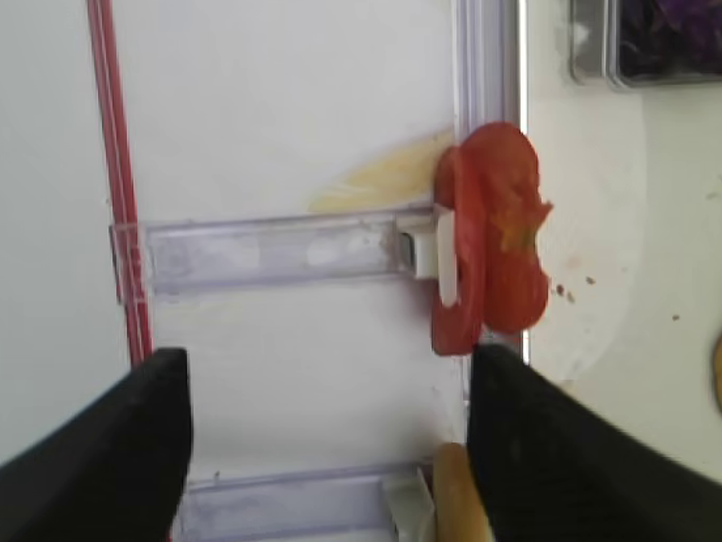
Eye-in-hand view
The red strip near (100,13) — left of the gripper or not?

Yes

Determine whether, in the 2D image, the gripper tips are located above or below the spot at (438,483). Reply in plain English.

The gripper tips appear above the spot at (438,483) in the 2D image.

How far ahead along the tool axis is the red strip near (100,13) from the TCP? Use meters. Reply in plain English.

Ignoring sideways offset, the red strip near (100,13) is ahead of the fingertips along the approach axis by 0.206 m.

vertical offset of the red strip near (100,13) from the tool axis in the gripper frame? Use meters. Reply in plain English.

For the arm to point straight at the red strip near (100,13), its up/down shift in the gripper's frame is 0.061 m up.

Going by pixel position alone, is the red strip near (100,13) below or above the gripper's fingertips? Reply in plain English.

In the photo, the red strip near (100,13) is above the gripper's fingertips.

